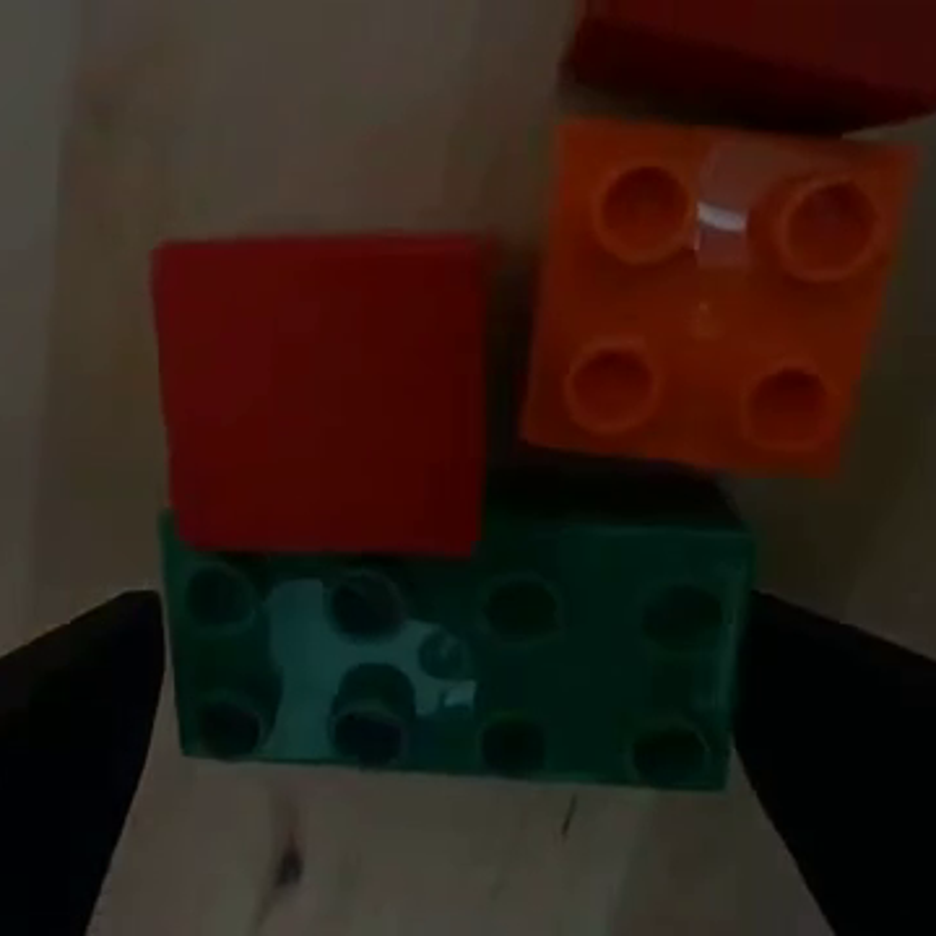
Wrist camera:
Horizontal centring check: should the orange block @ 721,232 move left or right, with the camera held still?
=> Left
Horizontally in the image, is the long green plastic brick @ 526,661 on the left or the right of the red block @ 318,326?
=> Right
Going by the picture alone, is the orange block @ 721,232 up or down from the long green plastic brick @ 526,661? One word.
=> Up
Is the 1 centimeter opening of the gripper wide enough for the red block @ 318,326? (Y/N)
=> N
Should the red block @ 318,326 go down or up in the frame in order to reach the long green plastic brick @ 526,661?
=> Down
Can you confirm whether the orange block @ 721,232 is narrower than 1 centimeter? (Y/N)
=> N
